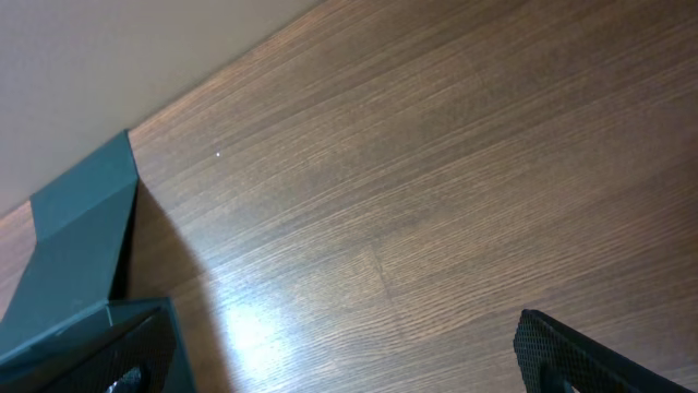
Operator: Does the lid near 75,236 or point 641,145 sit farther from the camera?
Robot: the lid near 75,236
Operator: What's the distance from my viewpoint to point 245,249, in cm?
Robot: 39.8 cm
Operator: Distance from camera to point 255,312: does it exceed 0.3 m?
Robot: yes
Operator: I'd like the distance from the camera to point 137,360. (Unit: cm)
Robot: 7.9 cm
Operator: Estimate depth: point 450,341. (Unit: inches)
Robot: 12.5 in
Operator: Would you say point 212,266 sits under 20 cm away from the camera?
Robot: no
